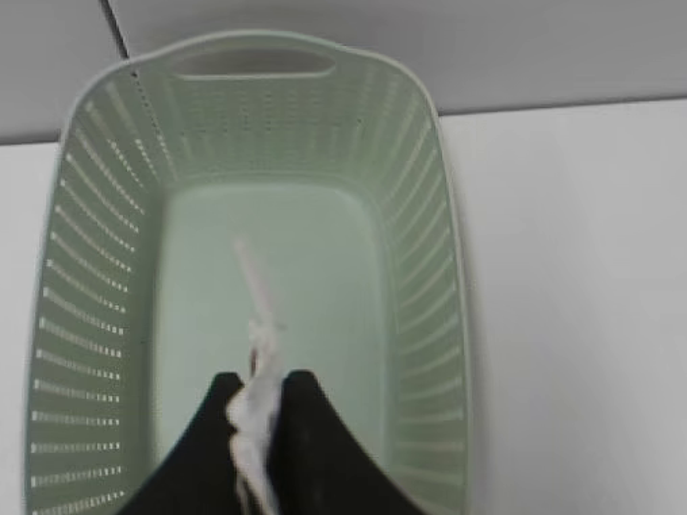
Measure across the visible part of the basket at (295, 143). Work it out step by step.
Actual size ≈ 16.5 cm
Edges: (36, 307), (460, 277)
Size in pixels = √((460 − 36)² + (307 − 277)²) = 425 px
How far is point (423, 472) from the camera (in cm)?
26.3
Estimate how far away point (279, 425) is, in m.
0.10
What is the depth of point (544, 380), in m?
0.31
